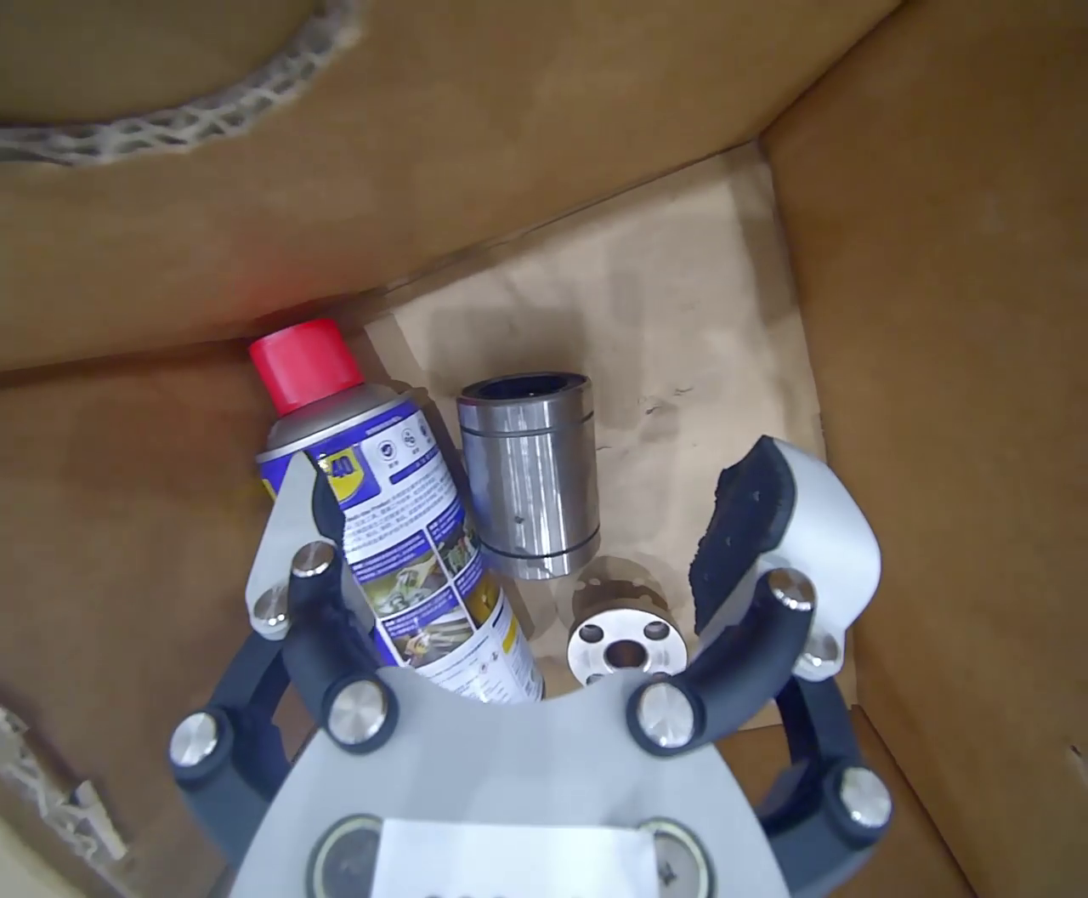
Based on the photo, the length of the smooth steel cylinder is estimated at 79mm.
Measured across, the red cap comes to 30mm.
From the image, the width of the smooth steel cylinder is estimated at 46mm.
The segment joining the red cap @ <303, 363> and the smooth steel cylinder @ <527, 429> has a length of 81mm.
